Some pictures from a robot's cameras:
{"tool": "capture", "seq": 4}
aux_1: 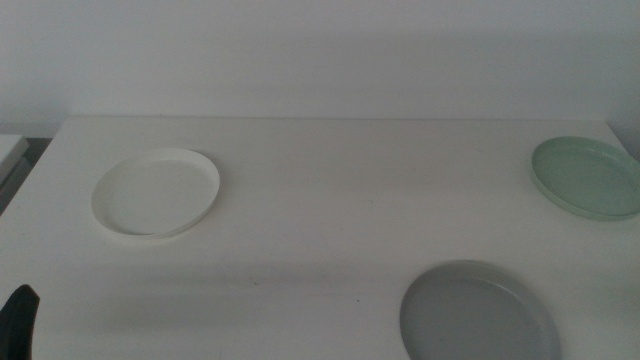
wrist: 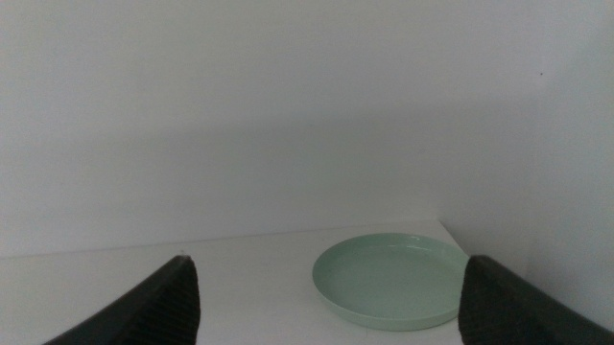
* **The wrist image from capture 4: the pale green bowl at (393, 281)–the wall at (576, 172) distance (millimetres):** 282
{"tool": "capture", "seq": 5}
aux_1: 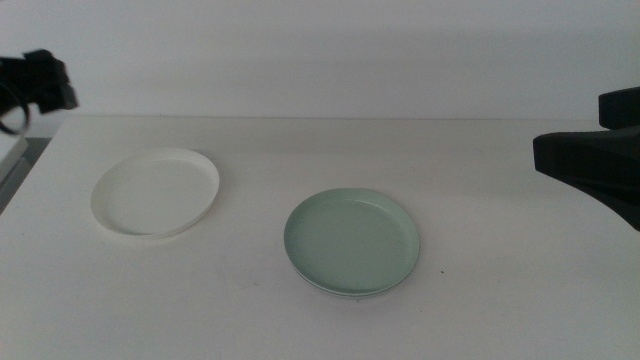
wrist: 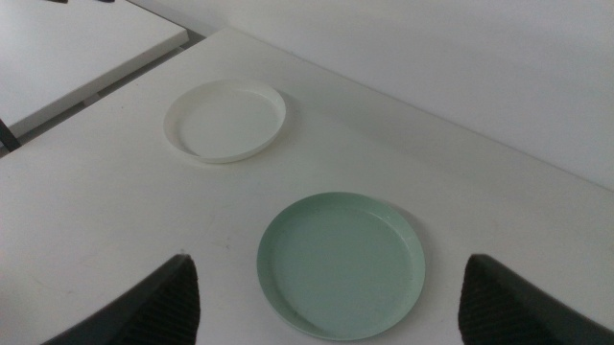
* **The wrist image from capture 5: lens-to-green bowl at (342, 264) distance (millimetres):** 499
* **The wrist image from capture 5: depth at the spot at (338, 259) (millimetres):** 503
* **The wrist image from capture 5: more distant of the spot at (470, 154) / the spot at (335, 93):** spot at (335, 93)
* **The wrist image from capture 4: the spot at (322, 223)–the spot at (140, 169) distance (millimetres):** 283
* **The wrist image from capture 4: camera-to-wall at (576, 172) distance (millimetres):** 565
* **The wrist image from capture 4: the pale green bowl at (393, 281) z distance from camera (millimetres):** 516
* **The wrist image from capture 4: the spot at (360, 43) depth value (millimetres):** 591
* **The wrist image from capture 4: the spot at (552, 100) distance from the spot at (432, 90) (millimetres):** 161
